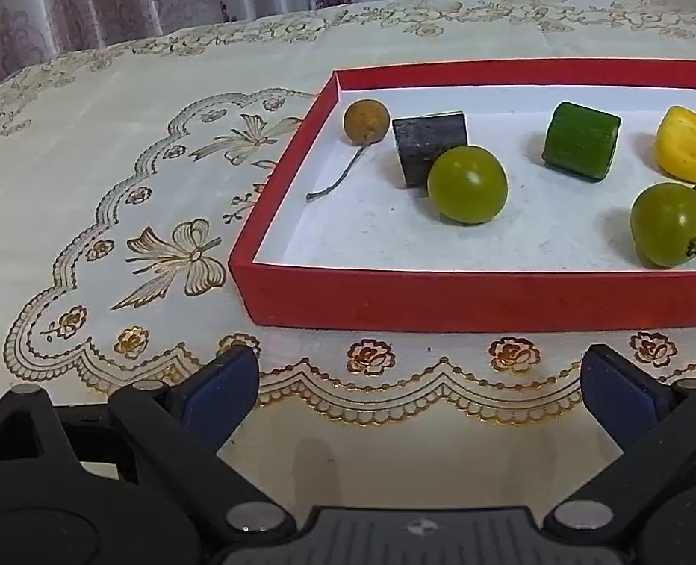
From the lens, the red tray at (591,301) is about 7.0 in away.
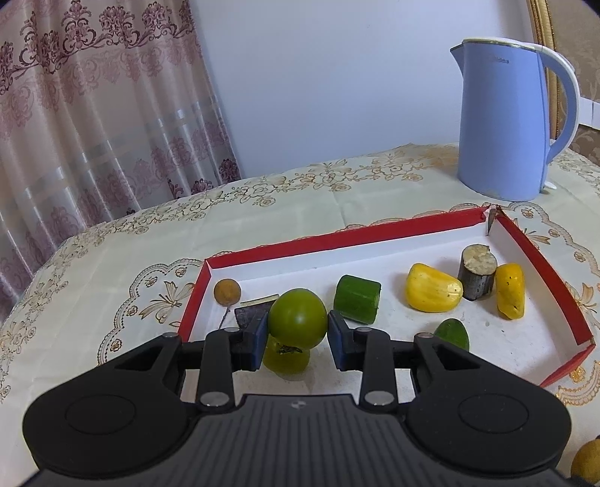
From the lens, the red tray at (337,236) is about 10.7 in away.
